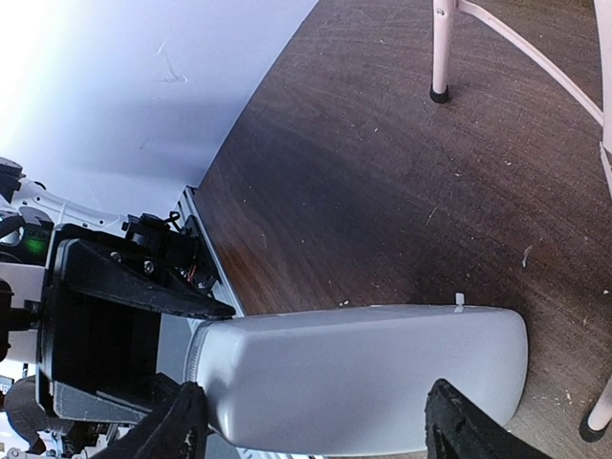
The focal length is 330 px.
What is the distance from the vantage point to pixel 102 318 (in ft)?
0.438

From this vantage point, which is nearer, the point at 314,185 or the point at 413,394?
the point at 413,394

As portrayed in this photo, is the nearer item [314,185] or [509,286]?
[509,286]

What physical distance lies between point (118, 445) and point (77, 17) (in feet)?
2.261

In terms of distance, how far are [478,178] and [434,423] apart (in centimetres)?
22.3

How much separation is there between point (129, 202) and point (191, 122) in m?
0.241

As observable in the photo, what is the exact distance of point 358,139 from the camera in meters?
0.367

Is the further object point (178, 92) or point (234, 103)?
point (234, 103)

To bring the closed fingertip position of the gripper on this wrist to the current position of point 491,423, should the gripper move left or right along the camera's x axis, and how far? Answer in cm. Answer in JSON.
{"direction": "right", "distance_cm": 4.2}

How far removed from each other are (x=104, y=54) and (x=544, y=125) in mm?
698

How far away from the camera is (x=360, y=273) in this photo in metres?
0.313

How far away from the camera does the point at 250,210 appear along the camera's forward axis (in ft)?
1.597

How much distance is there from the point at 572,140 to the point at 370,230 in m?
0.209

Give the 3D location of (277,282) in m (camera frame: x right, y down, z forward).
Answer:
(-0.041, 0.069, 0.396)

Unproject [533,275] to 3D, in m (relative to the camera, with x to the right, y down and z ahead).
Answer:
(0.163, 0.036, 0.198)

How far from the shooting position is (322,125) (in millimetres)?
423

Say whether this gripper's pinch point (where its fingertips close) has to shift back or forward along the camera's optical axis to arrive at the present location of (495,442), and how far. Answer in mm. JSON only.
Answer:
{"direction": "back", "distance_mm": 40}

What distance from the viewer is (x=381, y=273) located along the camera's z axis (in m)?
0.296

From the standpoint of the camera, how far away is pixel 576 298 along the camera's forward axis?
170 mm

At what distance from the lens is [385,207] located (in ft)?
1.029

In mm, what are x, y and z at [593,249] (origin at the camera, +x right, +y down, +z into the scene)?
(200, 16, 169)

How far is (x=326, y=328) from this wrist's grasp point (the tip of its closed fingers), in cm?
2.5

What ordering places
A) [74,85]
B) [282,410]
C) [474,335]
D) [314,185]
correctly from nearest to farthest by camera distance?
[282,410]
[474,335]
[314,185]
[74,85]

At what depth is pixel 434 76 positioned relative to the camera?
24.8cm

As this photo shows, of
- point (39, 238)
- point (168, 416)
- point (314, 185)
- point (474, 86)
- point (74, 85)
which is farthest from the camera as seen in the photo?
point (74, 85)

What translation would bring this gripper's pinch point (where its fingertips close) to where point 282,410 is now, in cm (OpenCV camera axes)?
(-1.1, 0.7, 0.4)

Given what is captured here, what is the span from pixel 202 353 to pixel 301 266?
0.882 ft
